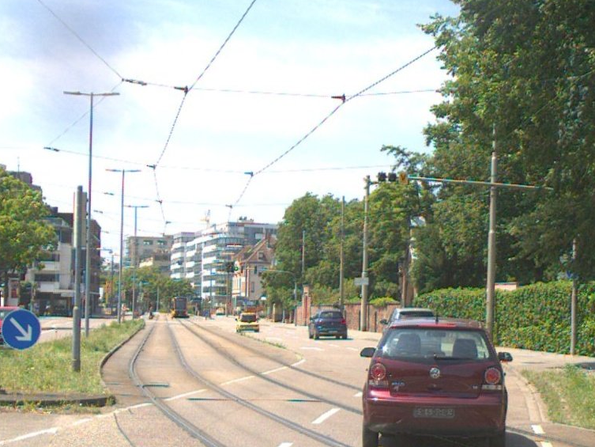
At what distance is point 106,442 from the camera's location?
564 inches

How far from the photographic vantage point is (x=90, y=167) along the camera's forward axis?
5470 centimetres

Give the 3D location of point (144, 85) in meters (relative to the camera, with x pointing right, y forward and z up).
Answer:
(-2.88, 24.16, 2.44)

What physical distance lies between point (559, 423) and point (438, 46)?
22112 millimetres

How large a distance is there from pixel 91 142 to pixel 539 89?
25883mm

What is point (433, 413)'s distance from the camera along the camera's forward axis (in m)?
13.3

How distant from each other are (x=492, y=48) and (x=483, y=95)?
1296mm

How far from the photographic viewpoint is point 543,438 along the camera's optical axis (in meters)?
15.8

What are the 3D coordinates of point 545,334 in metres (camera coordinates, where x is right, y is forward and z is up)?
(9.26, 47.41, -3.93)

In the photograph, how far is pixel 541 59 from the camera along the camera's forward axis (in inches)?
1352

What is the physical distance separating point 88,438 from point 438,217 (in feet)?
181

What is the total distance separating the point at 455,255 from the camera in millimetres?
68271

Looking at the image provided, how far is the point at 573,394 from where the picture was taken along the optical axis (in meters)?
22.5

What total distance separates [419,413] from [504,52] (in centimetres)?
2228

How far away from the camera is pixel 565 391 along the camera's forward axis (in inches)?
960

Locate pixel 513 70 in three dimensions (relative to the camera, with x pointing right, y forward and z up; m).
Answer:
(5.98, 35.59, 4.03)

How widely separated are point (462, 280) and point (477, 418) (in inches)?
2299

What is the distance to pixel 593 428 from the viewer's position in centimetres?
1699
